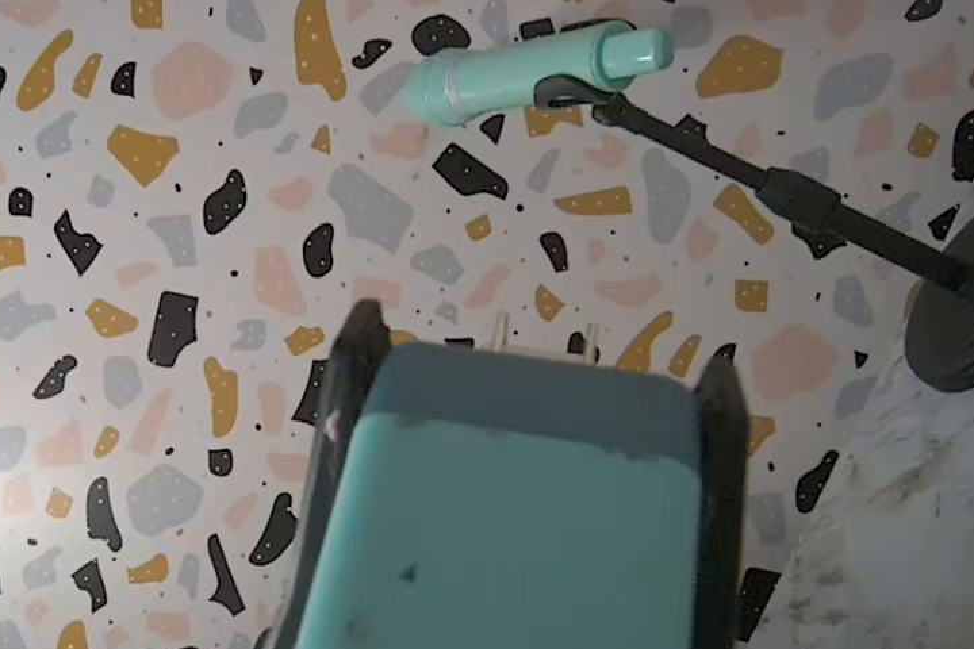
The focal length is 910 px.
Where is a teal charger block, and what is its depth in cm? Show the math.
Pixel: (502, 584)
Endpoints: (324, 533), (691, 616)
Size in pixels = √((691 - 324)² + (616 - 533)²) = 376 px
Actual size ≈ 3.9 cm
Depth = focal length × actual size / size in pixels = 910 × 3.9 / 376 = 9.4 cm
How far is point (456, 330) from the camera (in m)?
0.70
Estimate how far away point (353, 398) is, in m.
0.12
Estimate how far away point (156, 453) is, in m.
0.73
